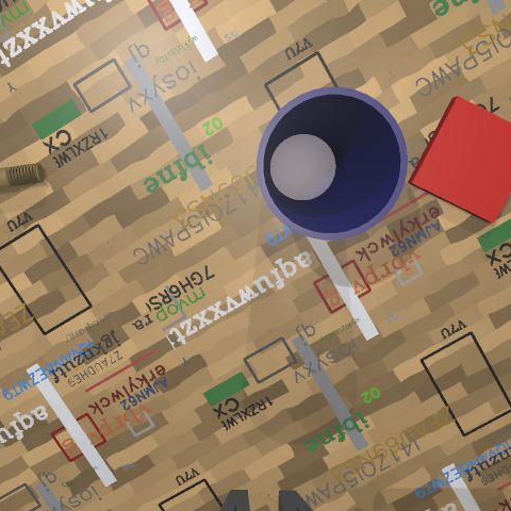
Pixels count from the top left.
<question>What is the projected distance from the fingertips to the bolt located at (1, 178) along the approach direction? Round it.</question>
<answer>21 centimetres.</answer>
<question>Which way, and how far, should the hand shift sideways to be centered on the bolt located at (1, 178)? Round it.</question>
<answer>Left by 14 centimetres.</answer>
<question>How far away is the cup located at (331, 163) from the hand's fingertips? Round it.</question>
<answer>24 centimetres.</answer>
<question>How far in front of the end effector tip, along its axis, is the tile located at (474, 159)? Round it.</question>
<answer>21 centimetres.</answer>
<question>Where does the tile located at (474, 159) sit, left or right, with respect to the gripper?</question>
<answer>Right.</answer>
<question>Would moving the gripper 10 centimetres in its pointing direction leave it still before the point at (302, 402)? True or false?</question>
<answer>True.</answer>
